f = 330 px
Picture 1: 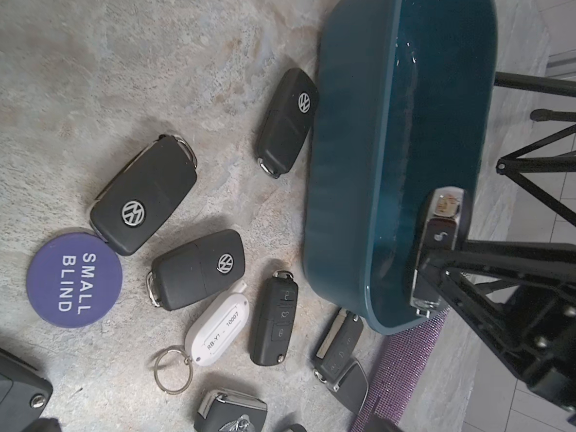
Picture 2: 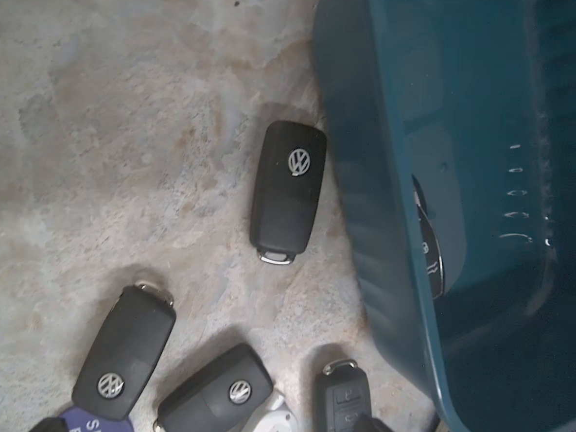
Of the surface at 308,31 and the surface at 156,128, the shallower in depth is the surface at 156,128.
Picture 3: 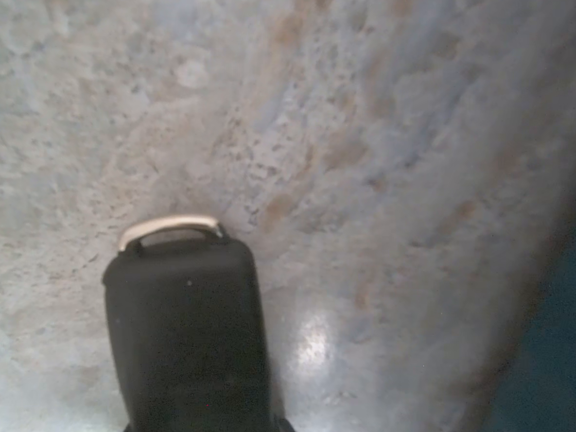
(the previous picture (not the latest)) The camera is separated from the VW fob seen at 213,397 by 161 mm.
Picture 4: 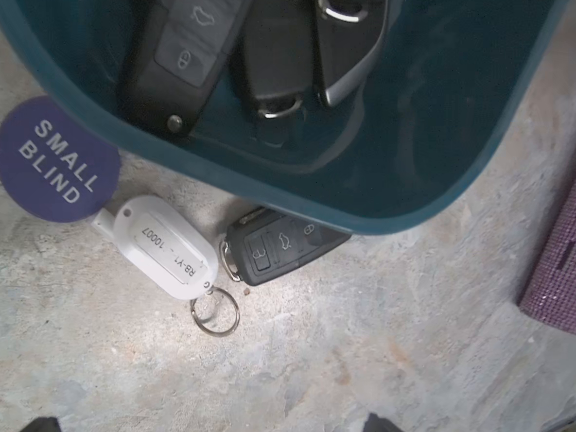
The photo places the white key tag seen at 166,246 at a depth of 135 mm.
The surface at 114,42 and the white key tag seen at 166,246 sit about 79 mm from each other.
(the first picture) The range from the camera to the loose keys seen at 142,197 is 156 mm.
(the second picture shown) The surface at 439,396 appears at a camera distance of 151 mm.
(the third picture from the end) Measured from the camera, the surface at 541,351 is 235 mm away.
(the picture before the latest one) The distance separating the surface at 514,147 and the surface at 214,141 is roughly 60 mm.
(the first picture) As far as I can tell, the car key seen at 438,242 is 268 mm from the camera.
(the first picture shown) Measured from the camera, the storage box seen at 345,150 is 242 mm away.
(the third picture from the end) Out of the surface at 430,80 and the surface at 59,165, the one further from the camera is the surface at 430,80.
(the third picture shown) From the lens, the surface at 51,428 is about 76 mm away.
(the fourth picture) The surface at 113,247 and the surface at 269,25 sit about 108 mm from each other.
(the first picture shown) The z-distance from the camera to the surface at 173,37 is 179 mm.
